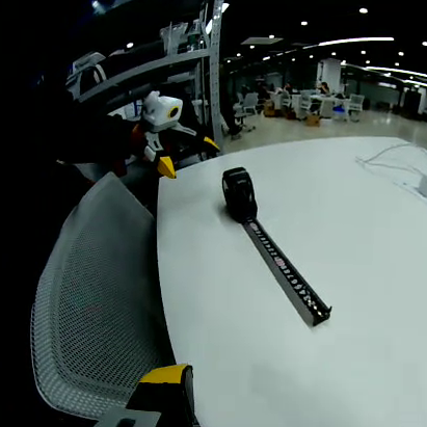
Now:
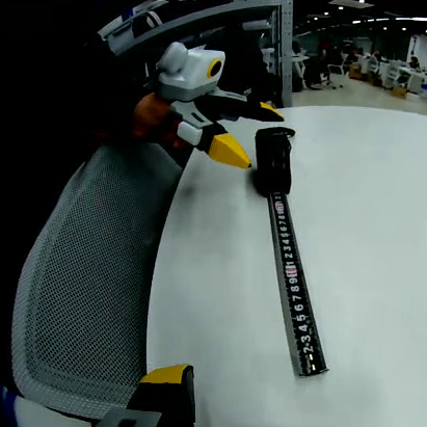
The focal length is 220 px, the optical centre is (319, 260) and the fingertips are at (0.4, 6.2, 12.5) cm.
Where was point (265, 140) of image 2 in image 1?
[230, 180]
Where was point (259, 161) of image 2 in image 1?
[226, 197]
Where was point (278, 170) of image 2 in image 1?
[247, 200]
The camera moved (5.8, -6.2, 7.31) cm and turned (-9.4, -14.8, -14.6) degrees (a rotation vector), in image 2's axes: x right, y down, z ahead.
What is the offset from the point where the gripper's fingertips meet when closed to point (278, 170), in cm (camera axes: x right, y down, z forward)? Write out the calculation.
Same point in image 1: (247, 200)
Lens distortion: small
With the camera's turn undone = (247, 200) rotated by (9.4, 14.8, 14.6) degrees = (325, 153)
Parallax in x = 325 - 278 = 47 px
Pixels from centre = 325 - 319 = 6 px
Depth = (focal length * move right - pixels from centre * move ahead) / parallax = (220 * 5.8 - 6 * 7.31) / 47 = (1276 - 43.86) / 47 = 1232.14 / 47 = 26.2 cm
Right of the camera ≈ -5.3 cm
Down from the camera ≈ -11.4 cm
From the fingertips = (right, down, depth) - fingertips = (-5.3, -11.4, 26.2) - (0.4, 6.2, 12.5) = (-5.7, -17.6, 13.7) cm
Would the fingertips close on that exact spot? no
